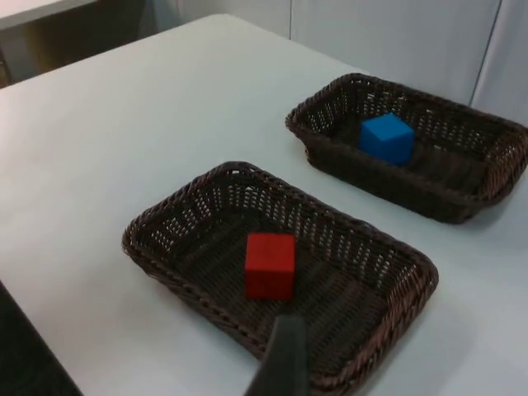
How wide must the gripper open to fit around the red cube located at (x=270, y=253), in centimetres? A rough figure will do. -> 5 cm
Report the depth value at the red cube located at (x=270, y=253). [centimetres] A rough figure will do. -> 51 cm
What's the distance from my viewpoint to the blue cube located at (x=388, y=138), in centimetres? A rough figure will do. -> 65 cm
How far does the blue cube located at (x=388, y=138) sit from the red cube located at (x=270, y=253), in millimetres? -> 249 mm
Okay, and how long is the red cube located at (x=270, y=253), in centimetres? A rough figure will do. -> 7 cm
